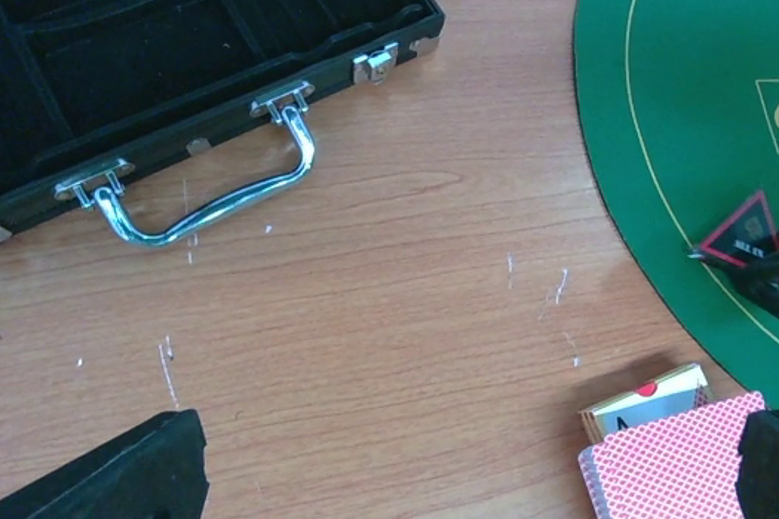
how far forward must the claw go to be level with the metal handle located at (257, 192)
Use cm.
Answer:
Around 20.4 centimeters to go.
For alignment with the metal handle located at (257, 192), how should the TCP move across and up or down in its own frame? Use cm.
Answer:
The gripper should go 10.9 centimeters left and 3.1 centimeters down.
